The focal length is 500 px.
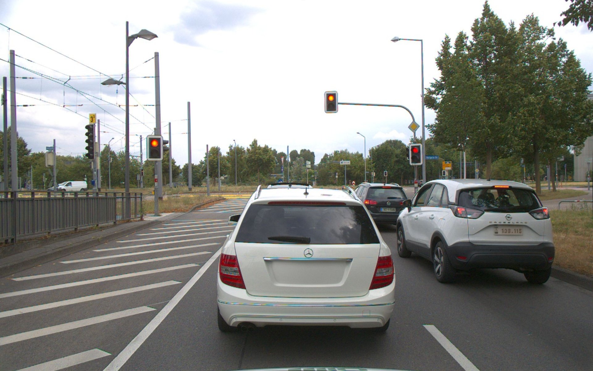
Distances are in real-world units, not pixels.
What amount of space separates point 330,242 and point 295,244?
0.97ft

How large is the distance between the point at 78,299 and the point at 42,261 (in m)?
3.08

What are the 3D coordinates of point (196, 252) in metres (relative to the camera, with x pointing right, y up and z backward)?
(-2.25, -1.44, -10.77)

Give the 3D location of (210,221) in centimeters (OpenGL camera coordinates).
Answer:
(-340, -138, -1863)

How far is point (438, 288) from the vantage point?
735cm

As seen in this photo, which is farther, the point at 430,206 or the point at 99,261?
the point at 99,261

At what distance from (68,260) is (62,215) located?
2275 millimetres

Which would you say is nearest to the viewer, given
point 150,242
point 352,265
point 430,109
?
point 352,265

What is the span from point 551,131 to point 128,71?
101ft

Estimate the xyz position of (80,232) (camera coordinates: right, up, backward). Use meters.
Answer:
(-5.44, -1.18, -12.27)

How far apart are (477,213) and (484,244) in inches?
17.5

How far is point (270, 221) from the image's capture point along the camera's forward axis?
4.37m

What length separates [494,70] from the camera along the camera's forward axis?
31998 mm

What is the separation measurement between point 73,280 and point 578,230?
11.9 meters

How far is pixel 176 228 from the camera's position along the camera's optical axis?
1584 centimetres

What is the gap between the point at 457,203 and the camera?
7.59 m

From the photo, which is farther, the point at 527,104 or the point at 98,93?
the point at 527,104

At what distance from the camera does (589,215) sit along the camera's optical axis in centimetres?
1697

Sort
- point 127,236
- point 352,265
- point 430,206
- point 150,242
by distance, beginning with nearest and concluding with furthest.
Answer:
point 352,265 → point 430,206 → point 150,242 → point 127,236

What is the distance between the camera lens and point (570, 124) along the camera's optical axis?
37.0m

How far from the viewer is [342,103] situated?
962 inches

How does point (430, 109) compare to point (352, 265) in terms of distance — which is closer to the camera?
point (352, 265)

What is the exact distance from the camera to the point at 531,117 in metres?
30.7
